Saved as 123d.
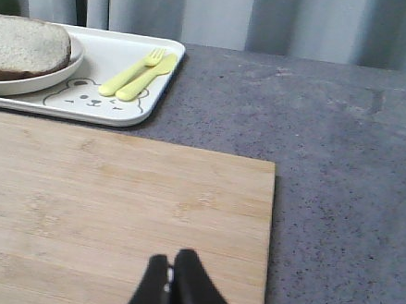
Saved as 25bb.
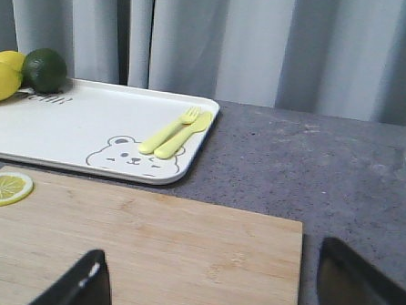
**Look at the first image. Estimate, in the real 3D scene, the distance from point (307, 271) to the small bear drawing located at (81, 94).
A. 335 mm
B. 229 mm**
A

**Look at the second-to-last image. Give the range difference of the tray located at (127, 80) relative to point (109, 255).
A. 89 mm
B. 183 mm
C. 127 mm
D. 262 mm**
D

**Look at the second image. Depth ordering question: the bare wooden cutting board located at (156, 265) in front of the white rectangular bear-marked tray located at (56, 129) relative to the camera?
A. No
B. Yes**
B

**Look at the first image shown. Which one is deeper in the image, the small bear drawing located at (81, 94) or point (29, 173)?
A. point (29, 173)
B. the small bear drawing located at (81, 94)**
B

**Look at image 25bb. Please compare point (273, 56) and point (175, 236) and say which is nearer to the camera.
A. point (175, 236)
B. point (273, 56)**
A

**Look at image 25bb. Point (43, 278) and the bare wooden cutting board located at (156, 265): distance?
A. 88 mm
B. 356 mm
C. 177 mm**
A

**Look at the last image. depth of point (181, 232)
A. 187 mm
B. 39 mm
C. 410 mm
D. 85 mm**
C

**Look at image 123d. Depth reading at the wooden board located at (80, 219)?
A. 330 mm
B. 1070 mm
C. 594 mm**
A

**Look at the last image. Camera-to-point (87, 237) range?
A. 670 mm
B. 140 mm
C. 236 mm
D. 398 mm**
D

